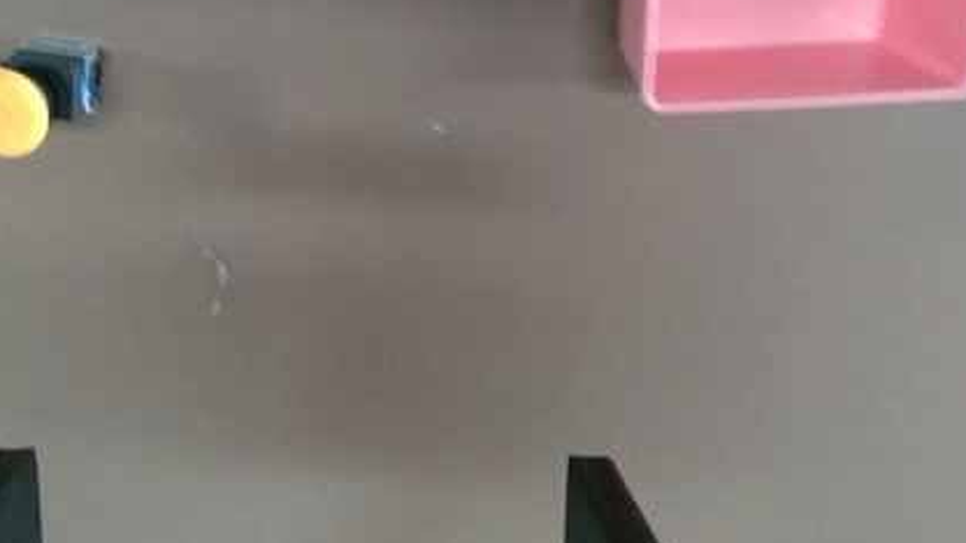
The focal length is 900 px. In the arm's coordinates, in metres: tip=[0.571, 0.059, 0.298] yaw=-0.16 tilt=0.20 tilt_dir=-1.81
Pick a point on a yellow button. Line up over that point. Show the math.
Yellow button: pixel (1, 103)
Going straight down, the gripper lands at: (351, 80)
Gap right in the image ≈ -0.147 m
Gap up in the image ≈ 0.012 m (as if seen from straight overhead; perspective puts the point's pixel below the landing spot)
Image right, in the arm's axes = (cos(yaw), sin(yaw)) = (cos(-0.16), sin(-0.16)) = (0.987, -0.159)
Image up, in the arm's axes = (-sin(yaw), cos(yaw)) = (0.159, 0.987)
Move = gap right × image right + gap up × image up = -0.147 × (0.987, -0.159) + 0.012 × (0.159, 0.987) = (-0.143, 0.035) m
Goal = tip + move = (0.571, 0.059) + (-0.143, 0.035) = (0.428, 0.094) m
Distance to move = √((-0.143)² + 0.035²) = 0.147 m
Lined up before moving (within 0.02 m)? 0.147 ≥ 0.02, so no
